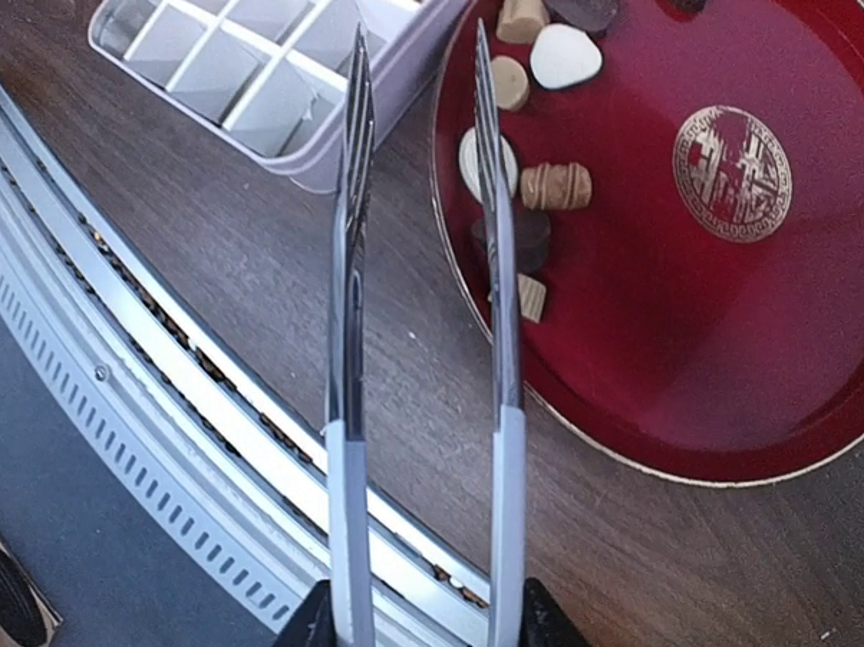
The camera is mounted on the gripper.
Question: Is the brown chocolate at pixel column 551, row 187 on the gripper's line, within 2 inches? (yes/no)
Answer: no

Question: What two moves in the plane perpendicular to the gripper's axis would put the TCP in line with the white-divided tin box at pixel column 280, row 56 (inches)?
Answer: left 2.5, up 5.0

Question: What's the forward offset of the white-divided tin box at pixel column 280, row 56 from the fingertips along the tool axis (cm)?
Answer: 15.1

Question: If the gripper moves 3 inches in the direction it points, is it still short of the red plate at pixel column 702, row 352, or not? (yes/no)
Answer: yes

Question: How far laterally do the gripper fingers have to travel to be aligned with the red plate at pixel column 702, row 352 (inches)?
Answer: right 5.3

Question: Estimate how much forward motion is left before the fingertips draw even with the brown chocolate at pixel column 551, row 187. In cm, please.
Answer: 14.9

